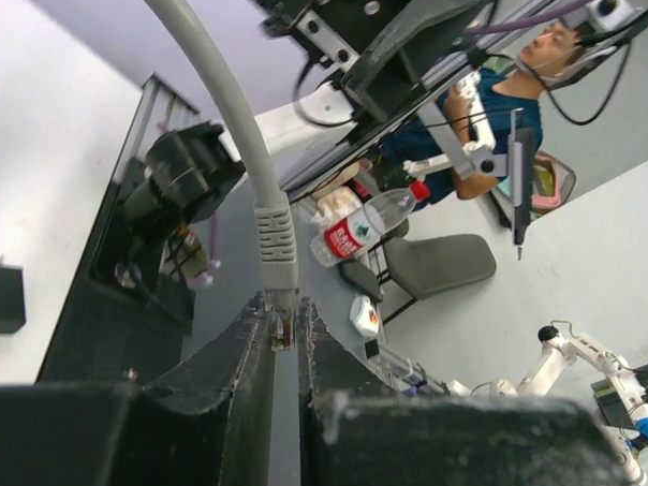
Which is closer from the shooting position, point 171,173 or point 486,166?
point 171,173

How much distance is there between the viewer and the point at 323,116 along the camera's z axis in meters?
0.55

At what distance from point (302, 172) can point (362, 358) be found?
342 mm

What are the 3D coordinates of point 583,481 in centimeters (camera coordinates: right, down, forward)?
(1.7, 1.5, 3.0)

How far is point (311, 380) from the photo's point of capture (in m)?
0.08

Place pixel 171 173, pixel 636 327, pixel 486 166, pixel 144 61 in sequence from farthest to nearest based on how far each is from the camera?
pixel 636 327 → pixel 486 166 → pixel 144 61 → pixel 171 173

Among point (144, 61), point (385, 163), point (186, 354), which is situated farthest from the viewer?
point (385, 163)

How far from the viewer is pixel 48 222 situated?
1.417 ft

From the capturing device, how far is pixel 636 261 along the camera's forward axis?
2.11m

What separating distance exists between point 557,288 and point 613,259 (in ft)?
0.89

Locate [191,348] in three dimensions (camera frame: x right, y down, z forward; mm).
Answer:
(-144, 114, 496)

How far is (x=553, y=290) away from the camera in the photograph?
2301 mm

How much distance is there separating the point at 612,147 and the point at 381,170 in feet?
5.46

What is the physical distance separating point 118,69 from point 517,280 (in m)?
2.25

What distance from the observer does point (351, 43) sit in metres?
0.23

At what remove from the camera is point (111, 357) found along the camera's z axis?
1.351 feet

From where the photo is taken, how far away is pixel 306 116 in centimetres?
53.1

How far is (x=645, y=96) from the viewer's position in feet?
8.22

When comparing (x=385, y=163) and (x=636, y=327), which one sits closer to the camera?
(x=385, y=163)

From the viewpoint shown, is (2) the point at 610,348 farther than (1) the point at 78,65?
Yes

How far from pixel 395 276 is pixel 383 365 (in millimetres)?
1655

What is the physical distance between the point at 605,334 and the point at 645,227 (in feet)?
1.75

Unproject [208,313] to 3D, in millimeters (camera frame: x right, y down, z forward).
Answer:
(-137, 84, 545)
